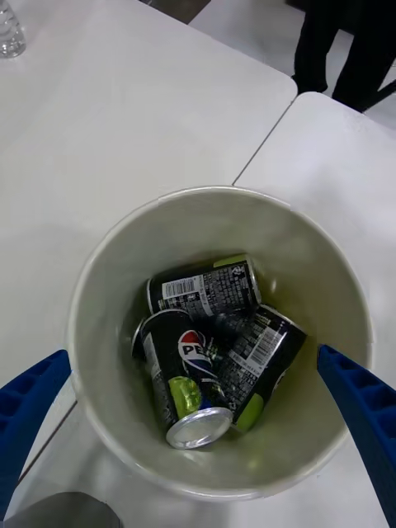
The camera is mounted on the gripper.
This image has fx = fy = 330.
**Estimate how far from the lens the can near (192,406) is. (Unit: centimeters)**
around 22.6 centimeters

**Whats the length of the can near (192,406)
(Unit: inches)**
around 4.4 inches

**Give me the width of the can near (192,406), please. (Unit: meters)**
around 0.048 meters

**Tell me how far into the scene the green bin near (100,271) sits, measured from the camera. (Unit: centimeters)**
around 23.7 centimeters

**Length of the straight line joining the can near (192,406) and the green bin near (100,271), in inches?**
around 4.6 inches

